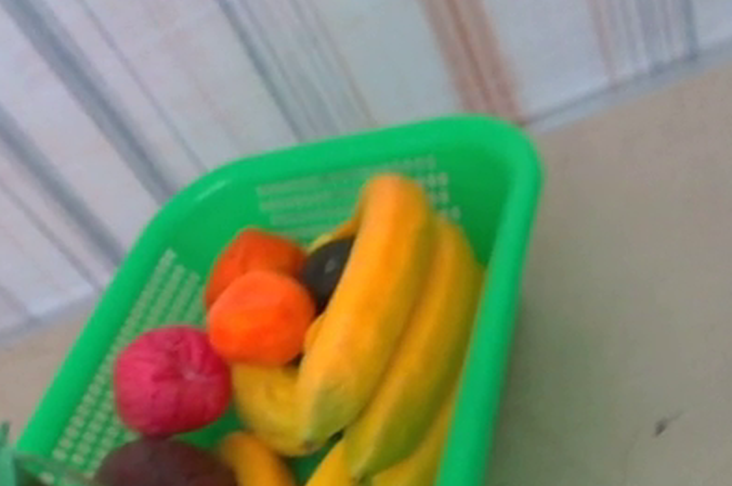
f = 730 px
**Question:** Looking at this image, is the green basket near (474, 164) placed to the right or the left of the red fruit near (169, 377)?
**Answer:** right

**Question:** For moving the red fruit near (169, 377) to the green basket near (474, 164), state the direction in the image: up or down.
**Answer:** up

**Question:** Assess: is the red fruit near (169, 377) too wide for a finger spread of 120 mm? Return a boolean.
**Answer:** False

